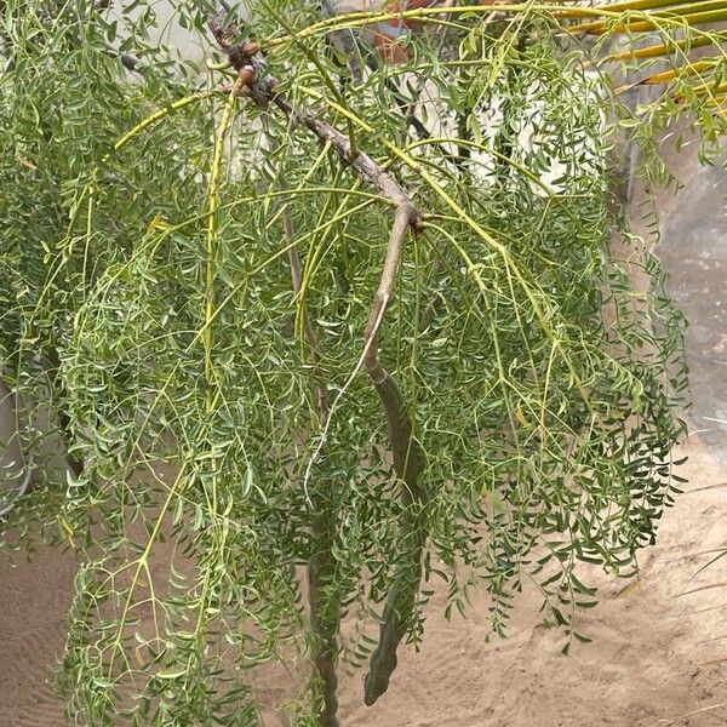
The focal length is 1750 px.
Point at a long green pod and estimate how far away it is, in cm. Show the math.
Pixel: (410, 539)
Edges: (371, 704), (395, 382)
Apparent size = sqrt((395 - 371)^2 + (704 - 382)^2) = 323 px
Real size: about 30.0 cm
Distance = focal length * real size / apparent size = 1750 * 30.0 / 323 = 162.5 cm
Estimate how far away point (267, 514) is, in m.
1.572
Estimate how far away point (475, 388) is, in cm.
163.3
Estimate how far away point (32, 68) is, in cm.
159.4
